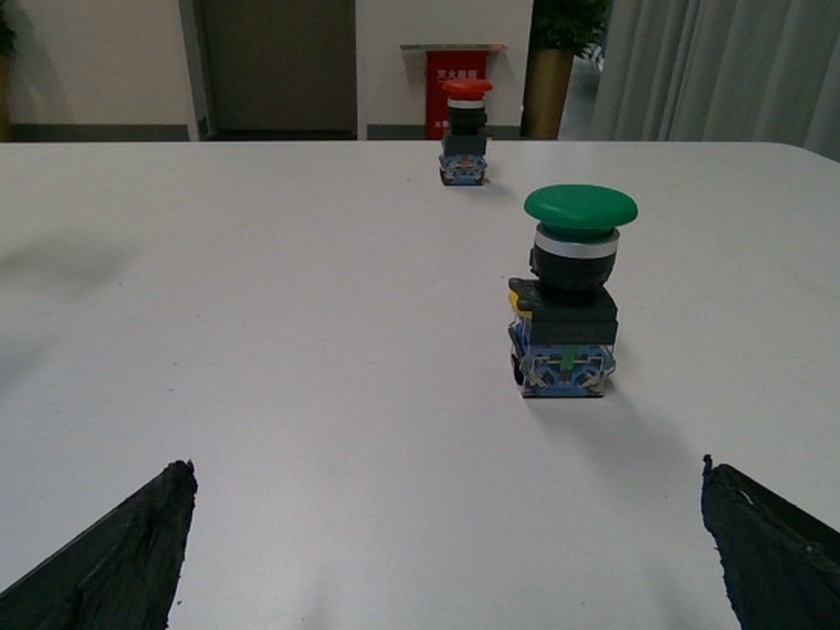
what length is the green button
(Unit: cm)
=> 3.6 cm
